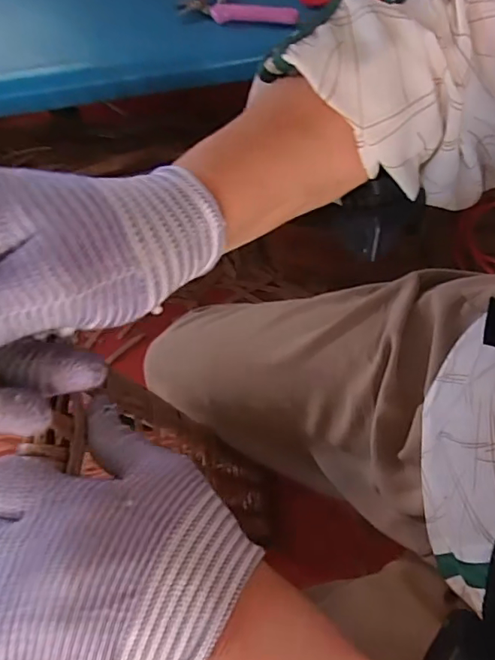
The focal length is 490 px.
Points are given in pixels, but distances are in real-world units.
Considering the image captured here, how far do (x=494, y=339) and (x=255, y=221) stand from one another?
0.583 feet

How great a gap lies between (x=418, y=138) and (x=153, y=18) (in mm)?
467

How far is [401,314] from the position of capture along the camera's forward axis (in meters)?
0.440

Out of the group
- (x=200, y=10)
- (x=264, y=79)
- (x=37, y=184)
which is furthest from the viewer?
(x=200, y=10)

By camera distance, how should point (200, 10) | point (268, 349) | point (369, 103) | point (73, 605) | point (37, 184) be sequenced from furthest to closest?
point (200, 10) > point (268, 349) > point (369, 103) > point (73, 605) > point (37, 184)

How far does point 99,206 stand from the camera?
0.587ft

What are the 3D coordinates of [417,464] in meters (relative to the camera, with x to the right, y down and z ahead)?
(0.154, 0.120, 0.428)

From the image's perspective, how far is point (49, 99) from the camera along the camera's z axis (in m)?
0.596

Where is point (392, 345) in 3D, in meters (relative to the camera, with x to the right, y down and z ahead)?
(0.133, 0.013, 0.432)

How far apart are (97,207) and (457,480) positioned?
0.927 ft

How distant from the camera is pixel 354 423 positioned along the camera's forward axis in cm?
46.3

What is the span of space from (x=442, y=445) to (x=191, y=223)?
0.813 ft

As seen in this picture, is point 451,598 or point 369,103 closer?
point 369,103

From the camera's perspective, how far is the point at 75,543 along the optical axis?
221 millimetres

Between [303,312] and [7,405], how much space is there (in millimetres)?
350

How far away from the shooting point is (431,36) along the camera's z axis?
0.237m

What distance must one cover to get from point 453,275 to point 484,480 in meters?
0.242

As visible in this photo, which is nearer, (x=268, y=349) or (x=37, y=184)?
(x=37, y=184)

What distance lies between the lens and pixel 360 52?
0.239m

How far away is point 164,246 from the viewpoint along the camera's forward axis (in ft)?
0.630

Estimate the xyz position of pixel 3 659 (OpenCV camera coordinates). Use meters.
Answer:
(-0.091, 0.126, 0.214)

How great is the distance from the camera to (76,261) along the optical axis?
170 millimetres

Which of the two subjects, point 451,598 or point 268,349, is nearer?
point 451,598
